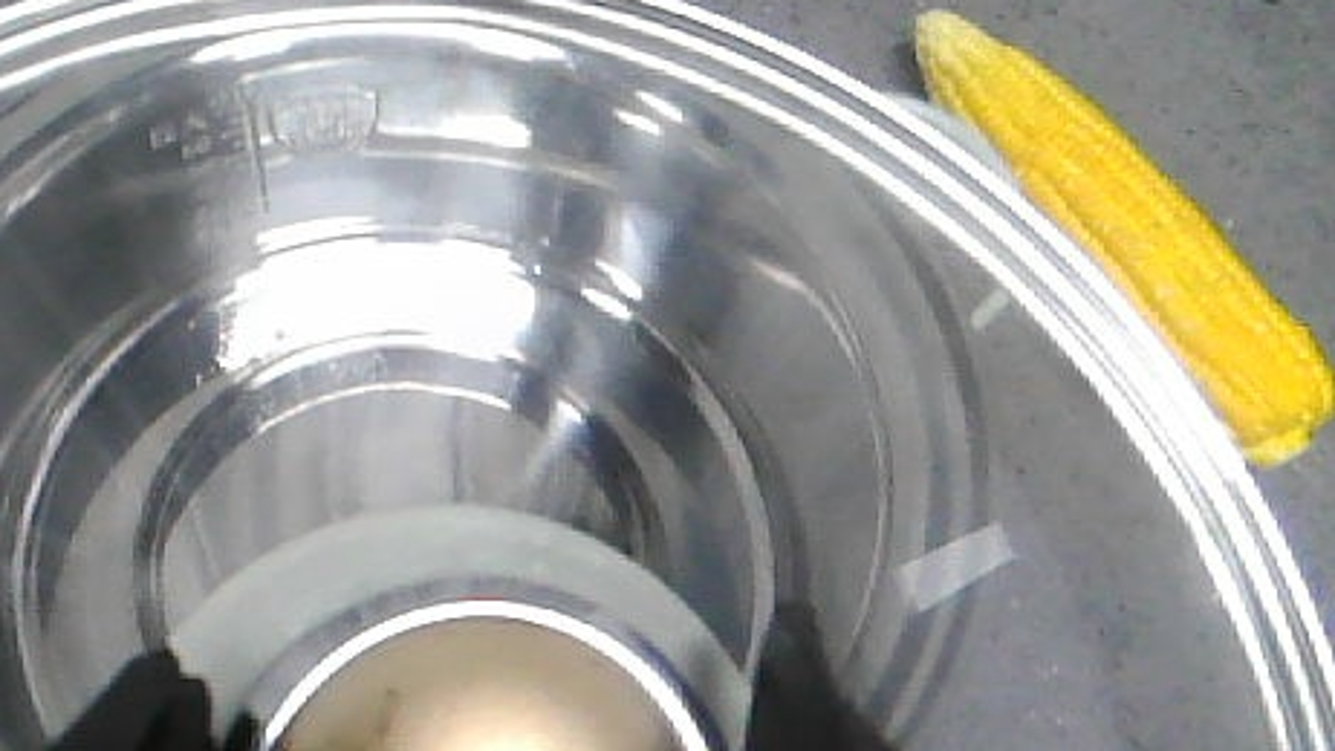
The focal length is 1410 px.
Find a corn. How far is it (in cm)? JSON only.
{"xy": [1249, 353], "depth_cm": 40.8}
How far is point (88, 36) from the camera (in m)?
0.208
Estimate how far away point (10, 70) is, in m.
0.208
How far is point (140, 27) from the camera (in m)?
0.208
